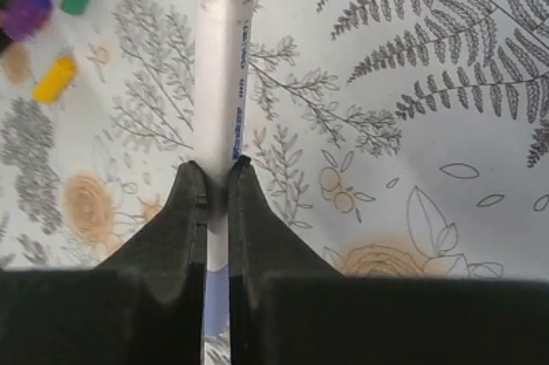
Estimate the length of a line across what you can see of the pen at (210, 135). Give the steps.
True span: about 1.2 cm
Edges: (194, 135), (241, 137)
Apparent span = sqrt((241 - 194)^2 + (137 - 135)^2) = 47 px
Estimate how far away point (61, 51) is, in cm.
30.6
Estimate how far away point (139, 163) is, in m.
0.276
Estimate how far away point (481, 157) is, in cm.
18.0
